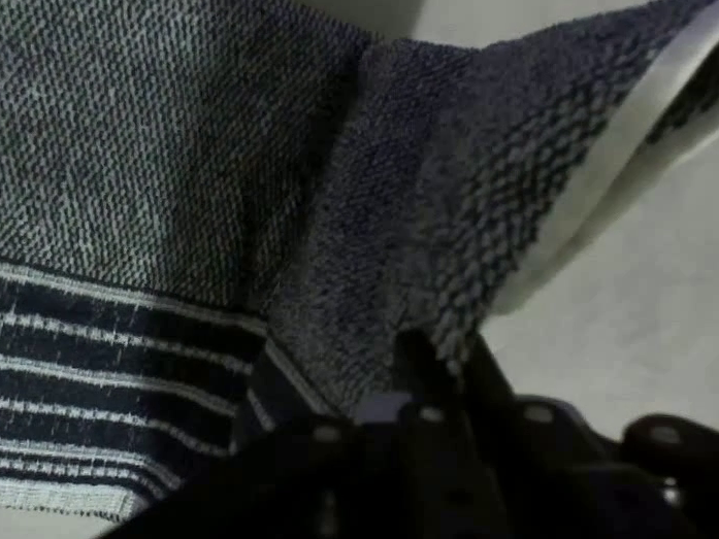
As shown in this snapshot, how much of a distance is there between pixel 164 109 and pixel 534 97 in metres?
0.180

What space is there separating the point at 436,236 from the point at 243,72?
0.170 meters

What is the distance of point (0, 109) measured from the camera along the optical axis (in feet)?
0.932

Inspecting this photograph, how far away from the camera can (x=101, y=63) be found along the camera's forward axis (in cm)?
29.4

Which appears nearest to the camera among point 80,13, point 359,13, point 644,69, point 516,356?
point 644,69

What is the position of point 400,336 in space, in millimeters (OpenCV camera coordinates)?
(9, 15, 165)

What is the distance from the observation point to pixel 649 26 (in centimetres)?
17.0

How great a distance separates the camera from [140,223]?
0.316m

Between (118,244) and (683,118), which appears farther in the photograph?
(118,244)

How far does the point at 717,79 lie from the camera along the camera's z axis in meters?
0.180

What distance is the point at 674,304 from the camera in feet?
1.551

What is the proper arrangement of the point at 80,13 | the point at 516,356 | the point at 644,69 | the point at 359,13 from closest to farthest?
the point at 644,69, the point at 80,13, the point at 359,13, the point at 516,356

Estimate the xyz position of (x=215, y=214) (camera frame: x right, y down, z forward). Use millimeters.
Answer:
(-63, -24, 328)

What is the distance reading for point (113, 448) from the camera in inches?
13.58

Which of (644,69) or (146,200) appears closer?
(644,69)

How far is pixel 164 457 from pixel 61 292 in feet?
0.316

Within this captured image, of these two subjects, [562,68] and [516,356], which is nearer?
[562,68]

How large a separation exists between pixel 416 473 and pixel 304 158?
0.239 m

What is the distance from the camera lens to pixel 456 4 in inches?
13.91

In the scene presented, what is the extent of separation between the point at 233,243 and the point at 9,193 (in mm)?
94

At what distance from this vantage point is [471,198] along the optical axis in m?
0.174

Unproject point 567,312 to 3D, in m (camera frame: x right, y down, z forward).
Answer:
(0.119, 0.025, 0.442)

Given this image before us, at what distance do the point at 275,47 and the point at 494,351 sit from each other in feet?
0.693
